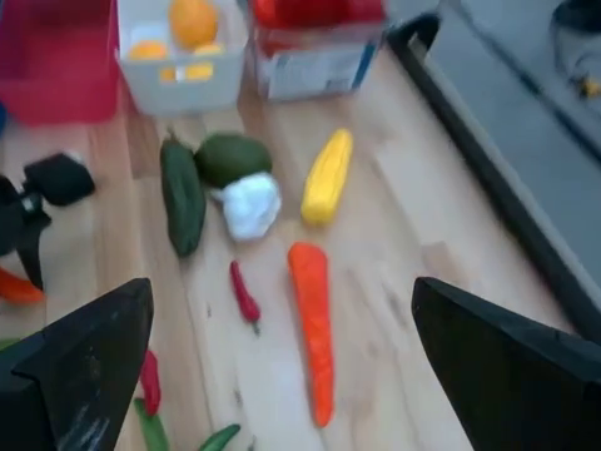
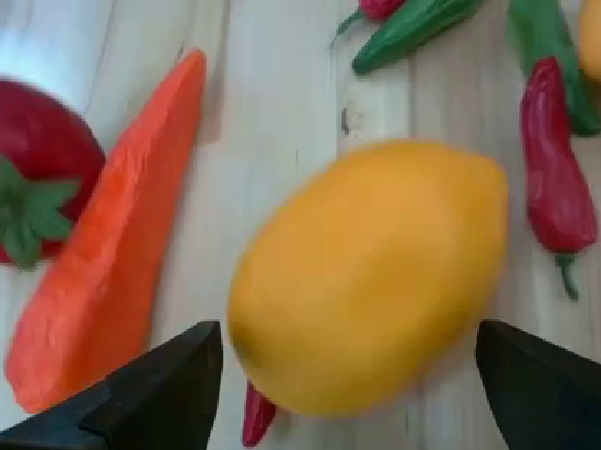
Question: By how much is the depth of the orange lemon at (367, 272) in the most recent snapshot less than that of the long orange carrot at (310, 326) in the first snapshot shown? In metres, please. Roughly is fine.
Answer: 0.23 m

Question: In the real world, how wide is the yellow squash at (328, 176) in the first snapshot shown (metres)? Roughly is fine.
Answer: 0.04 m

